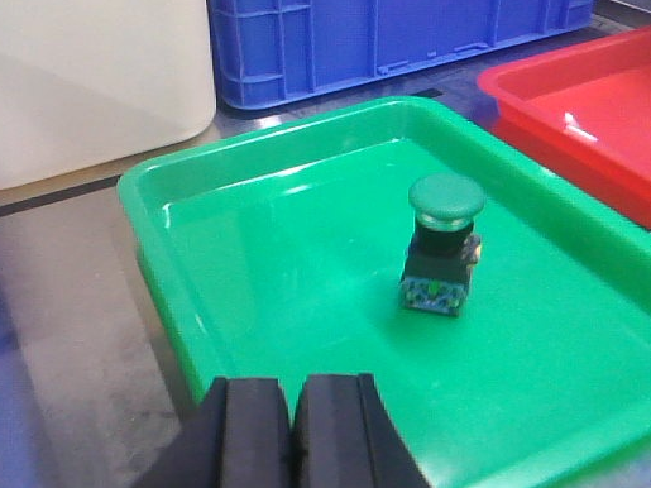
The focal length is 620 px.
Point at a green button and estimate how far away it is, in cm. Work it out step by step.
Location: (448, 200)
Opposite edges: (410, 202), (484, 202)
Size in pixels = 484 - 410 = 74 px
True size: about 3.5 cm
Depth = focal length * true size / size in pixels = 620 * 3.5 / 74 = 29.3 cm
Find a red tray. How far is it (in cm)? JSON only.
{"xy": [611, 111], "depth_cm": 51.8}
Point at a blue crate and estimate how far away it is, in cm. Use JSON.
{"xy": [290, 42], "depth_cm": 53.9}
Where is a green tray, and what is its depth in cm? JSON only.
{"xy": [273, 231], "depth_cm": 42.1}
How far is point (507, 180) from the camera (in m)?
0.417
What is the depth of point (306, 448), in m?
0.092
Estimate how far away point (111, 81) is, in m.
0.465
